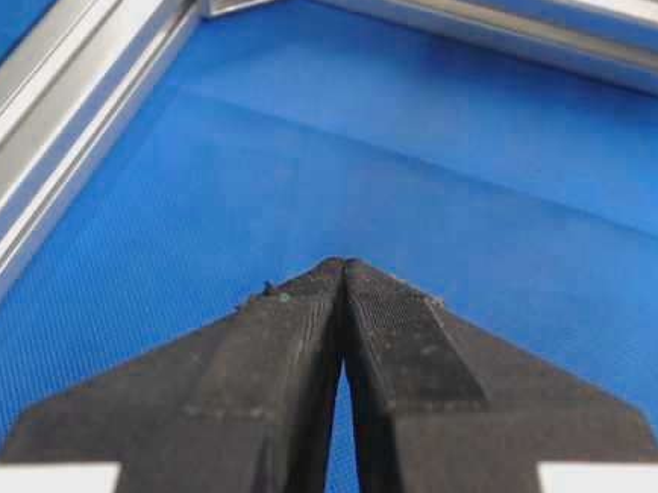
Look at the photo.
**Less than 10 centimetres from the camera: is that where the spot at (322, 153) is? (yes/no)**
no

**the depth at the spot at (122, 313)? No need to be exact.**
26 centimetres

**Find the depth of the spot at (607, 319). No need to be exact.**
26 centimetres

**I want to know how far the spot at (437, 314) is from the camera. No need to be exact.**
11 centimetres

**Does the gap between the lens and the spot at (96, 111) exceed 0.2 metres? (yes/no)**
yes

